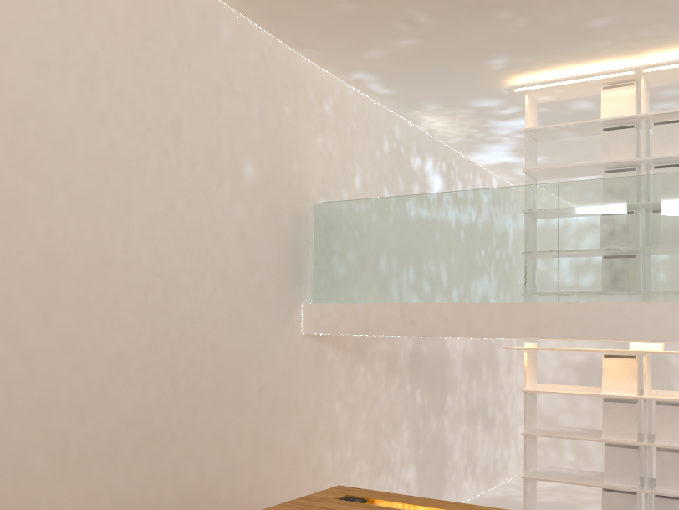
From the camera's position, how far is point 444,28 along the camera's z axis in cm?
507

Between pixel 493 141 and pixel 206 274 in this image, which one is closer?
pixel 206 274

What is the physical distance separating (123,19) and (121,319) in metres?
1.62

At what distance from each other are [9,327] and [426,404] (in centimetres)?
482

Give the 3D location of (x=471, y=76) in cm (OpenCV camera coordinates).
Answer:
(104, -141, 596)

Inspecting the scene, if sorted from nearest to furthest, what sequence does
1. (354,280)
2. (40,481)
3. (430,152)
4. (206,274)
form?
(40,481), (206,274), (354,280), (430,152)

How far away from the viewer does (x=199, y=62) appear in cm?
457

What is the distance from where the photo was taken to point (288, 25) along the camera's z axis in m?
5.11

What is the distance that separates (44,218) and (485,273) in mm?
2760

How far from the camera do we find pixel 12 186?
11.1 feet

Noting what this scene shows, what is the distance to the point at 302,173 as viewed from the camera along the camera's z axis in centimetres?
554

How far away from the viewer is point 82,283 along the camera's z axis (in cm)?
372

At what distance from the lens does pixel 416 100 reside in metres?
6.59

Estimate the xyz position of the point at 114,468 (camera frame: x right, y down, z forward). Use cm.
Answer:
(-118, 112, 384)

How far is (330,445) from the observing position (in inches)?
226

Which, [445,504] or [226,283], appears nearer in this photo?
[445,504]

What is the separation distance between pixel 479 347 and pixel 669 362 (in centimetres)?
240

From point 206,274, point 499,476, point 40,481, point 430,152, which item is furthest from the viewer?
point 499,476

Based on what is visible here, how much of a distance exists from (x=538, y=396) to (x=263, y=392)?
5.82 m

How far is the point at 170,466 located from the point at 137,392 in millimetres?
519

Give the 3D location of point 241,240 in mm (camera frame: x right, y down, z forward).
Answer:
(-646, -93, 4862)

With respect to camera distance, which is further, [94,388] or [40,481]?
[94,388]

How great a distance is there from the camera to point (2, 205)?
334 centimetres
